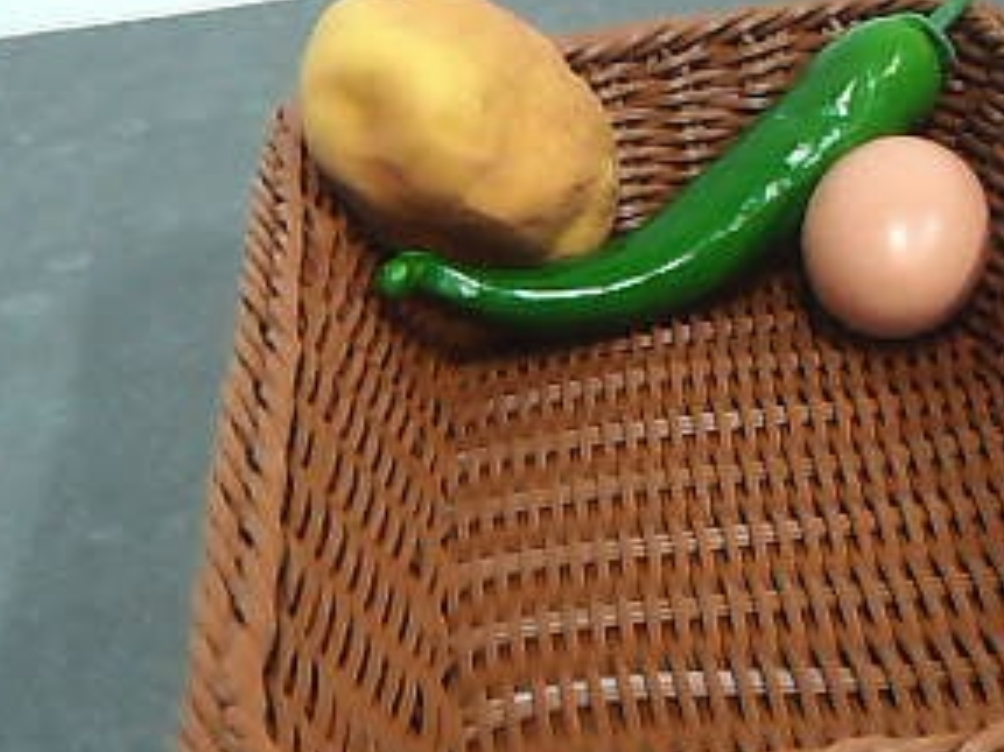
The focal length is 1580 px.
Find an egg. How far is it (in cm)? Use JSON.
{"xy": [897, 211], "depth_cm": 36.3}
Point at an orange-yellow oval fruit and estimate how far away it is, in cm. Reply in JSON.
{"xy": [453, 124], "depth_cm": 35.6}
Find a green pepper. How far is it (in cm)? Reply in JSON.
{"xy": [872, 85], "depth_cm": 39.5}
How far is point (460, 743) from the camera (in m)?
0.287
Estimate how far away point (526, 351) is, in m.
0.396
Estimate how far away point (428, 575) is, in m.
0.320
